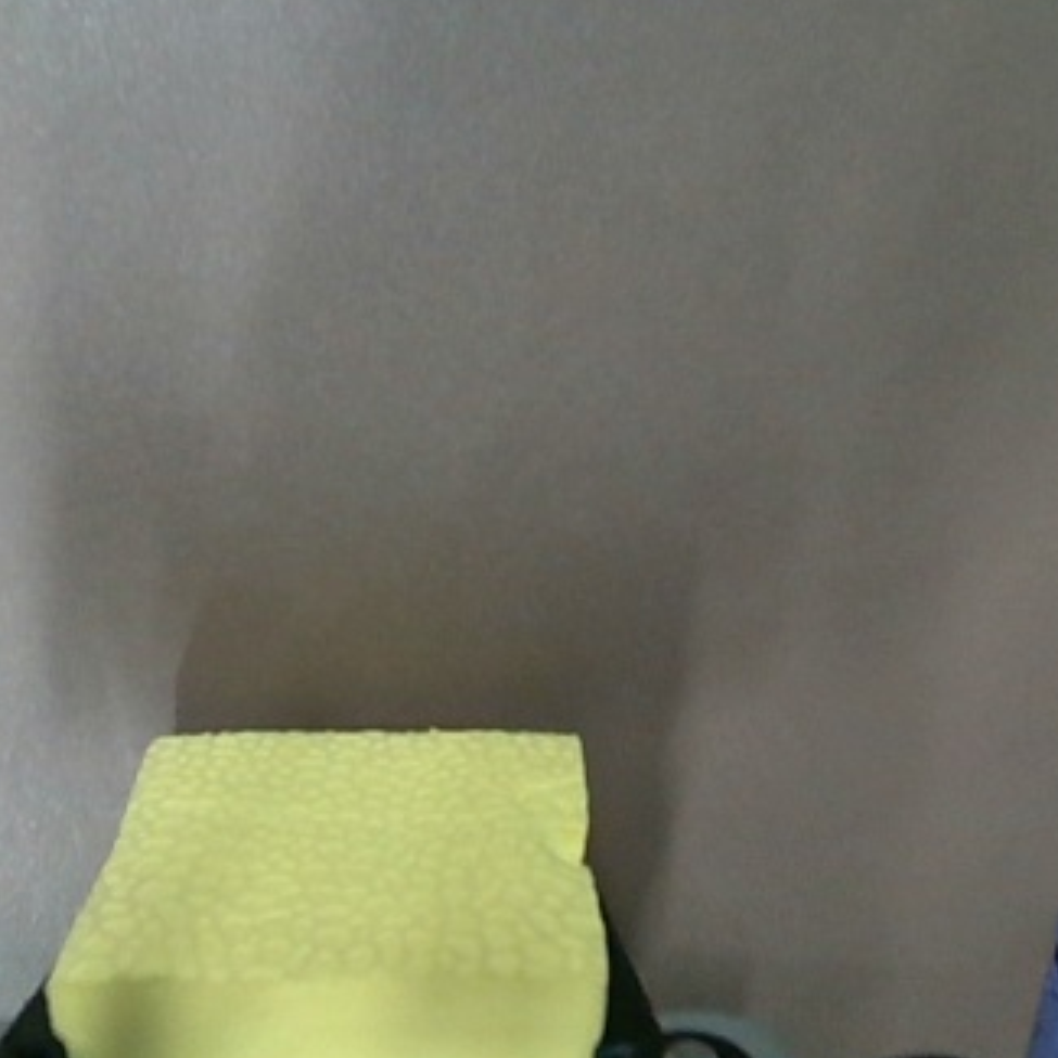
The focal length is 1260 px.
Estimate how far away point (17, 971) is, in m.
0.188
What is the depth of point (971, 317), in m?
0.183
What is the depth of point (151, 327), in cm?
17.3
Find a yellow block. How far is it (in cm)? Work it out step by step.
Location: (323, 994)
Edges: (50, 994), (603, 994)
Size in the image = 603 - 50 = 553 px
Real size: about 5.3 cm
Distance from the camera = focal length * real size / size in the image = 1260 * 5.3 / 553 = 12.1 cm
